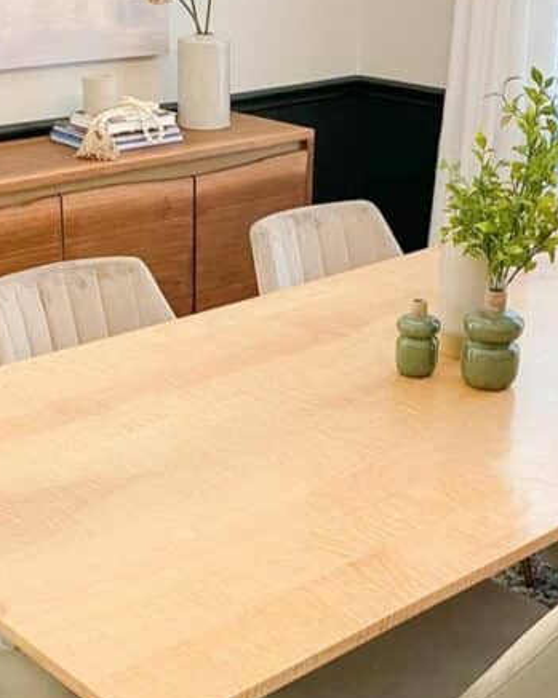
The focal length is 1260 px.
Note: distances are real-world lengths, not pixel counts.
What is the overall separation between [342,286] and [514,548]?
1.09 metres

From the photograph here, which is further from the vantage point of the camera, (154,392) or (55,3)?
(55,3)

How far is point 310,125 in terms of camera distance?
14.4 feet

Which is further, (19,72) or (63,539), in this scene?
(19,72)

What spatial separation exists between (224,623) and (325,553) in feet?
0.67

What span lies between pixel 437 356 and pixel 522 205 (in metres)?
0.31

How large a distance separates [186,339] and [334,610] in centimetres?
95

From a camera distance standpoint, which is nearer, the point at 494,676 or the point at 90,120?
the point at 494,676

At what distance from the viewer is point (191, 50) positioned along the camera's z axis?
3666 mm

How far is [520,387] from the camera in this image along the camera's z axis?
83.7 inches

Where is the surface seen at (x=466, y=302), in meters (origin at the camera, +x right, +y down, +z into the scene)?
(0.32, -0.08, 2.20)

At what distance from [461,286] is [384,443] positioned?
0.43 metres

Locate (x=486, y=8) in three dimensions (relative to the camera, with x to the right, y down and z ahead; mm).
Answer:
(620, -1017, 3873)

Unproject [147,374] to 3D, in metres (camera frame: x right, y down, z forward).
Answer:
(-0.22, 0.04, 2.12)

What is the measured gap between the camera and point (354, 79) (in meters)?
4.50

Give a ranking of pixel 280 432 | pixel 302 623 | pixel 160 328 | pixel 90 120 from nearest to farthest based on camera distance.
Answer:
pixel 302 623 → pixel 280 432 → pixel 160 328 → pixel 90 120

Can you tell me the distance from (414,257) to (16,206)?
1033mm

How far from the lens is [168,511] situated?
1653 millimetres

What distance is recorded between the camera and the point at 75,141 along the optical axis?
3428mm

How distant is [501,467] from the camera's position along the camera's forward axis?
182 centimetres

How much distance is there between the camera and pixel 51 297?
2.40m

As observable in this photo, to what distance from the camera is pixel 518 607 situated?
1944 mm

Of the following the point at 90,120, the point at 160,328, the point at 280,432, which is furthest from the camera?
the point at 90,120
